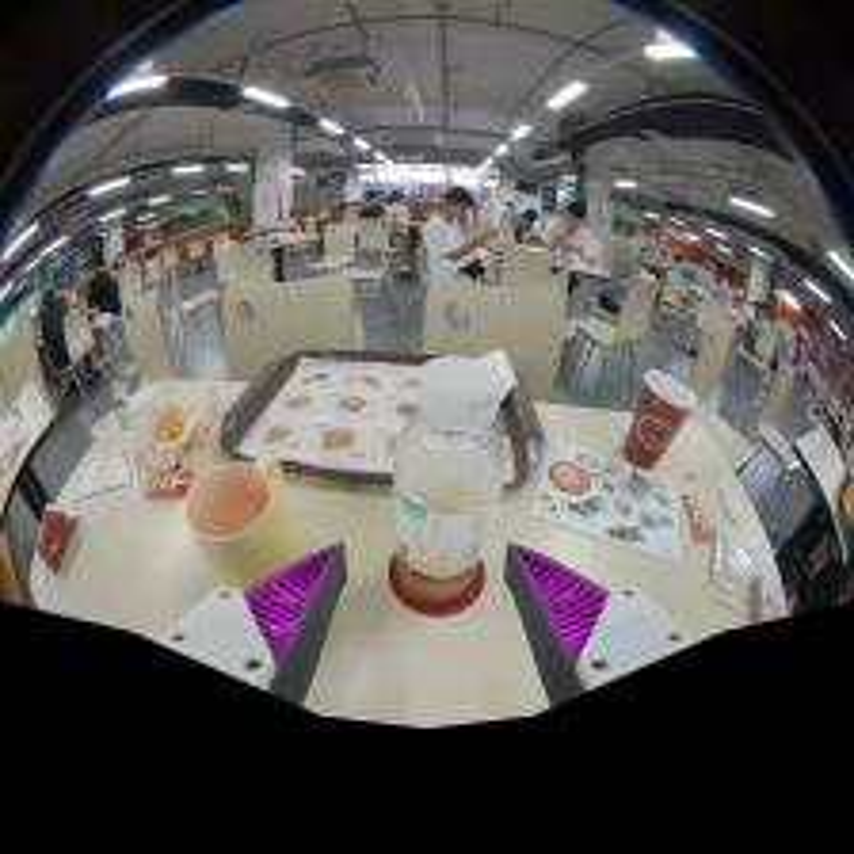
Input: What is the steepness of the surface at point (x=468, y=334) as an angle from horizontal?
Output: Approx. 75 deg.
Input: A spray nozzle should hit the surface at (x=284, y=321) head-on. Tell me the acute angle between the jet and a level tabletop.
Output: Approx. 14 deg.
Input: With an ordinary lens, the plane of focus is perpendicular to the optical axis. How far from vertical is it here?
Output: Approx. 39 deg.
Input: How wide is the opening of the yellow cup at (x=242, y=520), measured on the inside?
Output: Approx. 8.0 centimeters.
